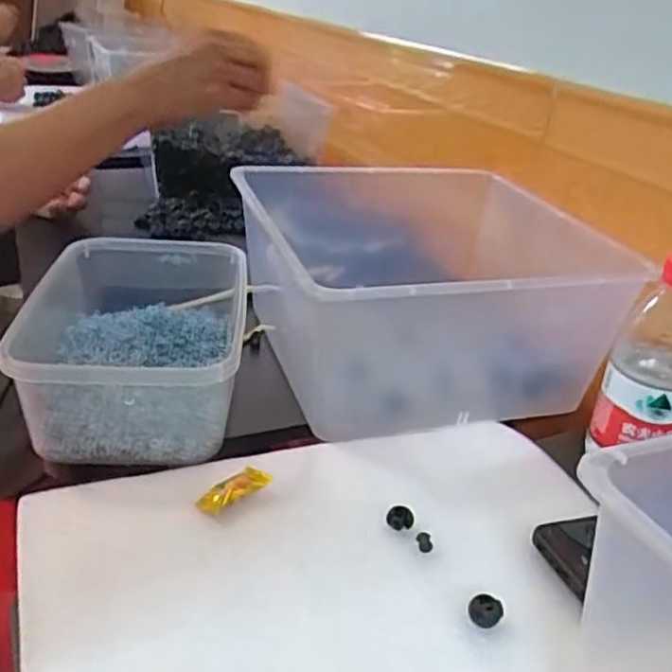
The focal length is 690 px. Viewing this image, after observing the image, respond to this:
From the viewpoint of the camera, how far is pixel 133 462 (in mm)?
493

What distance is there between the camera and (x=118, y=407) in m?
0.497

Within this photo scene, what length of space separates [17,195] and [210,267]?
216 mm

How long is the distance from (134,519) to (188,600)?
78mm

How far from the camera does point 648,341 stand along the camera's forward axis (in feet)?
1.687

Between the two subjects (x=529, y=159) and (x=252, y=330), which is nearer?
(x=252, y=330)

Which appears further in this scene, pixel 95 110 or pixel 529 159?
pixel 529 159

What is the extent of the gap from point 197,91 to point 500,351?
0.365 metres

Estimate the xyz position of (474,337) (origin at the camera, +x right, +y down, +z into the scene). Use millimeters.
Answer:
(131, 1, 652)

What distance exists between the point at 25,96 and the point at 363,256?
86.1 cm

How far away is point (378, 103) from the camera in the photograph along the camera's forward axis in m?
0.978

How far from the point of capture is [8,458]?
80.4 centimetres

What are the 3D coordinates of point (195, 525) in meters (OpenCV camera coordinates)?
(-0.091, 0.123, 0.445)

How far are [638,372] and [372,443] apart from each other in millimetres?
206

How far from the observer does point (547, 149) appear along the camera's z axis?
2.353 feet

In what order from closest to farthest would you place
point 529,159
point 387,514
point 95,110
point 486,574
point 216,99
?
point 486,574, point 387,514, point 95,110, point 216,99, point 529,159

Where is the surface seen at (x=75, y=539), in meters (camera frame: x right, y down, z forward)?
(-0.161, 0.126, 0.424)

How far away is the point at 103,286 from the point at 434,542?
1.470ft

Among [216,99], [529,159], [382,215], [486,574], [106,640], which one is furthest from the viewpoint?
[382,215]

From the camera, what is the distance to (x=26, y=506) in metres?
0.446

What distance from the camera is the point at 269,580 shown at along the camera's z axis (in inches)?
16.08

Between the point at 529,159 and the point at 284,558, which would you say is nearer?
the point at 284,558

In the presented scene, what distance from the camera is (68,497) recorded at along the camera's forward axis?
45.9cm
